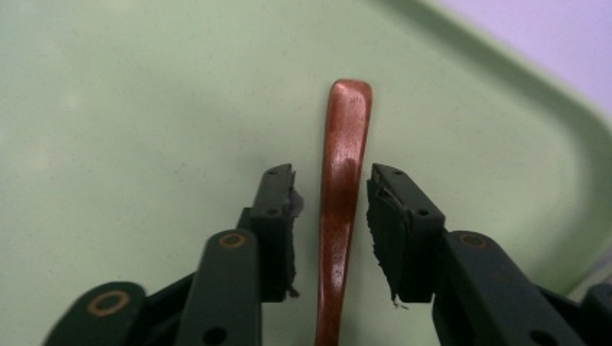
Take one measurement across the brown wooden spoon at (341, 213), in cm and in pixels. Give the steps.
Actual size ≈ 1.4 cm
Endpoints: (320, 210), (354, 215)
Apparent size = sqrt((354 - 320)^2 + (215 - 210)^2) = 34 px
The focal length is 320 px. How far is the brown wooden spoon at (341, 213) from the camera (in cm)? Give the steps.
Depth = focal length * actual size / apparent size = 320 * 1.4 / 34 = 13.2 cm
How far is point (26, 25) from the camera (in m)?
0.138
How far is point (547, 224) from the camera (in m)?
0.117
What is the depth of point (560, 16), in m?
0.115
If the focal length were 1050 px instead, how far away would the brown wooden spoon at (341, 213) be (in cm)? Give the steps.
Depth = focal length * actual size / apparent size = 1050 * 1.4 / 34 = 43.2 cm
